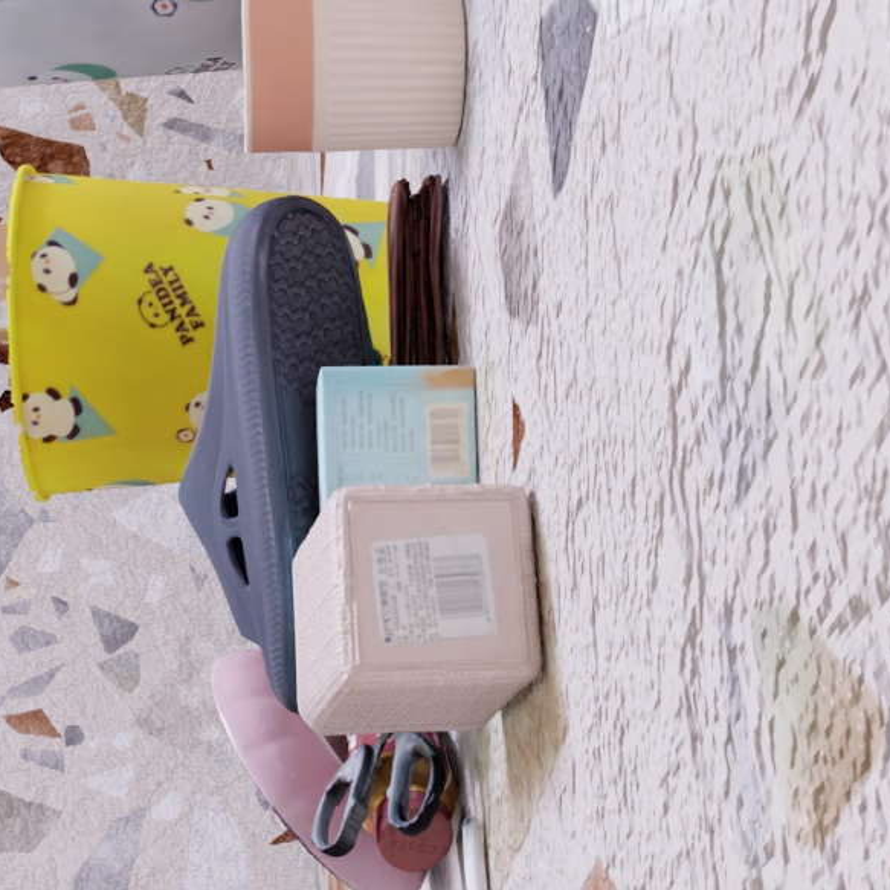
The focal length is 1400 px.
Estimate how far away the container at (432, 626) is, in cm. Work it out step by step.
Endpoints: (292, 610), (538, 610)
Real size ≈ 10.1 cm
Size in pixels = 538 − 292 = 246 px
Distance = focal length × real size / size in pixels = 1400 × 10.1 / 246 = 57.5 cm
